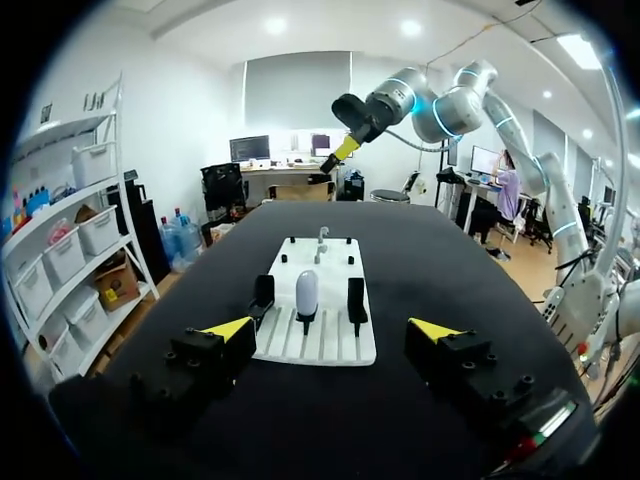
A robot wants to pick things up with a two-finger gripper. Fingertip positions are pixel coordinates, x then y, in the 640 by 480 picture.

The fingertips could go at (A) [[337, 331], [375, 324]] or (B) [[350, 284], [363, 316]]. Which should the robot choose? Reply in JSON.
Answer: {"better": "A", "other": "slips"}

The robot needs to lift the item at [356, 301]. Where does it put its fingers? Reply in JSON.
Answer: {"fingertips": [[338, 312], [370, 311]]}

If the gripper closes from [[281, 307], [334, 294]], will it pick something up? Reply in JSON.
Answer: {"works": true}

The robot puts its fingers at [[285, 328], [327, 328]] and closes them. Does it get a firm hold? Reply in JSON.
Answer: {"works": true}

